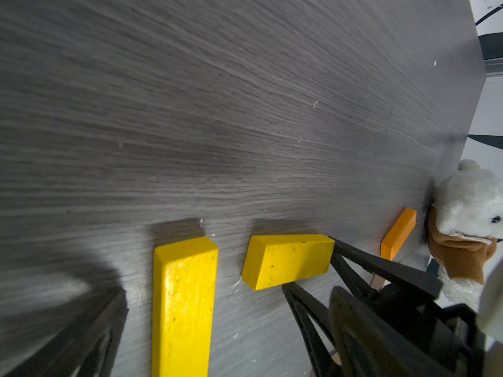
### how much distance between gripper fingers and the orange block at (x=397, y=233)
33.2 cm

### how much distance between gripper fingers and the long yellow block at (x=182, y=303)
2.0 cm

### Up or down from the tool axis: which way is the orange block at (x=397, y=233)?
down

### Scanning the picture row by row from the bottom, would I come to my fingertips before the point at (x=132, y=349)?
no

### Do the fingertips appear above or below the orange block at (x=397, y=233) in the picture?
below

